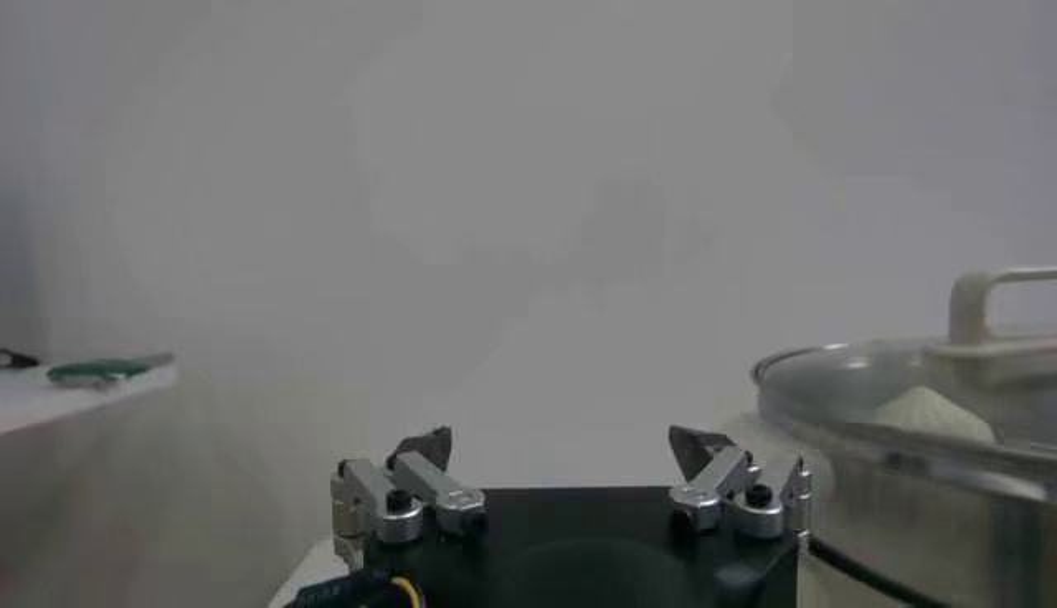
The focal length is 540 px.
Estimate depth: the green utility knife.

It's 0.443 m away.

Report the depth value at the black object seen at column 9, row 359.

0.577 m.

